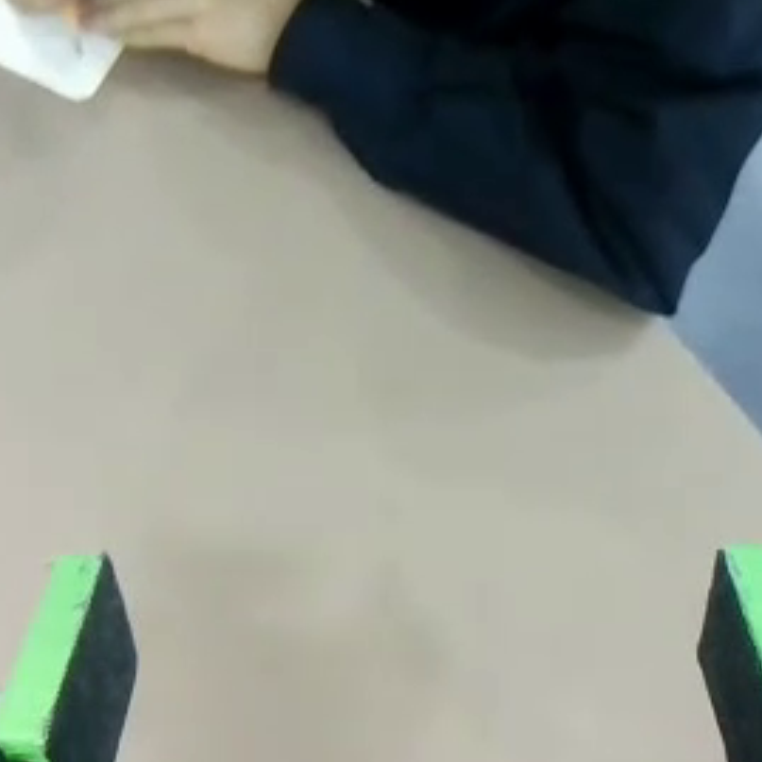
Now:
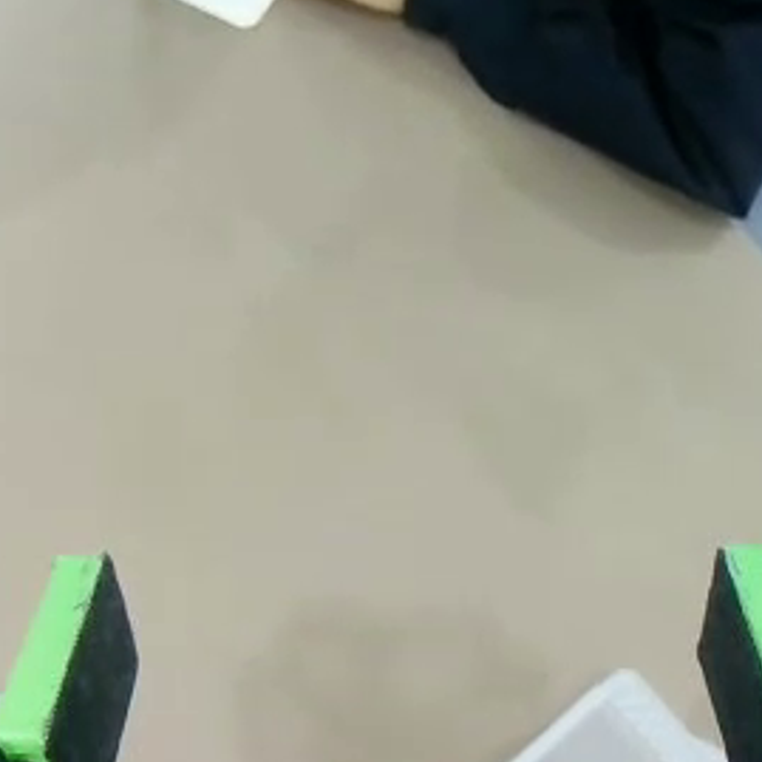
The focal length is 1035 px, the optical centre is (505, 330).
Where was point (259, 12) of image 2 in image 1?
[97, 78]
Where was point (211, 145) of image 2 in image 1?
[44, 246]
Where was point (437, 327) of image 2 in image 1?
[321, 461]
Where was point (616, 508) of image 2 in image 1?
[536, 659]
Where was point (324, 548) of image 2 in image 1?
[208, 728]
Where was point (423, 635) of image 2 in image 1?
out of view
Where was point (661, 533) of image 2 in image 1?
[588, 683]
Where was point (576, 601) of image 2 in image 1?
out of view
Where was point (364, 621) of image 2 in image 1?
out of view
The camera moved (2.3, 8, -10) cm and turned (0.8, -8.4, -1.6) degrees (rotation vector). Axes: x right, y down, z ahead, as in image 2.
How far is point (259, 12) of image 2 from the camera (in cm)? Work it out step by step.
In image 1: (97, 78)
Lens distortion: too large to triangulate
Estimated depth ≈ 71.5 cm
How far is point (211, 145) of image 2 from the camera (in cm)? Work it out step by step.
In image 1: (44, 246)
Lens distortion: too large to triangulate
Estimated depth ≈ 68.2 cm
